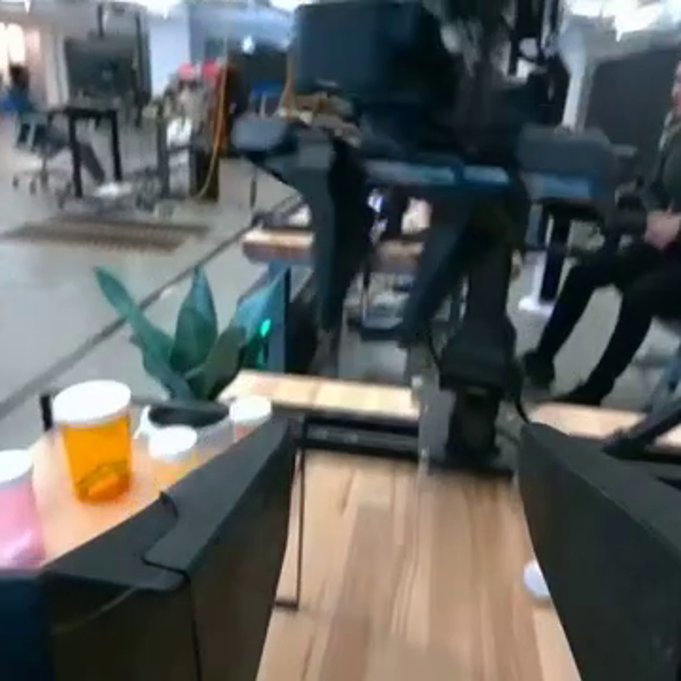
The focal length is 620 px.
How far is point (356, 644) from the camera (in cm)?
48.5
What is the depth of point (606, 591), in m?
0.078
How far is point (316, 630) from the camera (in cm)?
49.5
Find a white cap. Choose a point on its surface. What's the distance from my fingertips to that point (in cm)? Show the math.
Where the fingertips would meet: pixel (418, 452), depth ~ 11.0 cm
White cap: pixel (95, 400), depth ~ 38.9 cm
Forward = object depth - fingertip depth = 38.9 - 11.0 = 27.9 cm
Right of the fingertips ~ -18.0 cm
Down from the fingertips ~ 1.6 cm
Distance = sqrt(forward**2 + right**2 + down**2) = sqrt(27.9**2 + (-18.0)**2 + 1.6**2) = 33.2 cm
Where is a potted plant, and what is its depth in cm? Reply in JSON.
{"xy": [195, 358], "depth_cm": 59.4}
